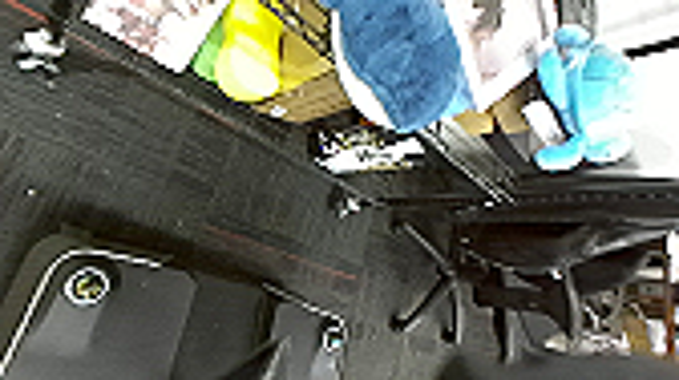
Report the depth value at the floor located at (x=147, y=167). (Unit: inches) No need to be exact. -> ~35 in
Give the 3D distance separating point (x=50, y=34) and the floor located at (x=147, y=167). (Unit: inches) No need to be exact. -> ~13 in
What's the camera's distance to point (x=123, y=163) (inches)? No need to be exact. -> ~33 in
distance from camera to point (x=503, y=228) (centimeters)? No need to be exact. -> ~120 cm
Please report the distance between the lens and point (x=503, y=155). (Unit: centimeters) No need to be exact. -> ~82 cm
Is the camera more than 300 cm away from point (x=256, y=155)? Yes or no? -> No
